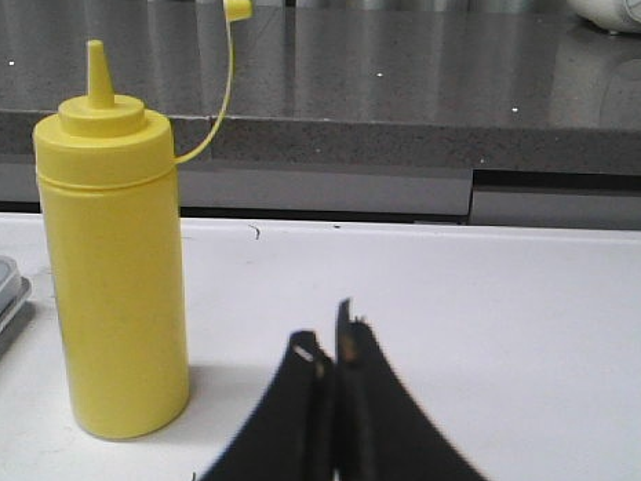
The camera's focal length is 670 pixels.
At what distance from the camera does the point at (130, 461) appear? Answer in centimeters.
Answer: about 35.1 cm
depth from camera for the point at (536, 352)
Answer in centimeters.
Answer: about 43.0 cm
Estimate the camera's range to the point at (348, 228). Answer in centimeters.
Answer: about 58.6 cm
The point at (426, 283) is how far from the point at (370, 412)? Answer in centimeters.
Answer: about 42.5 cm
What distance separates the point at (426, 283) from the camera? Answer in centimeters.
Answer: about 50.5 cm
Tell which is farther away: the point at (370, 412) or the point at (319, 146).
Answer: the point at (319, 146)
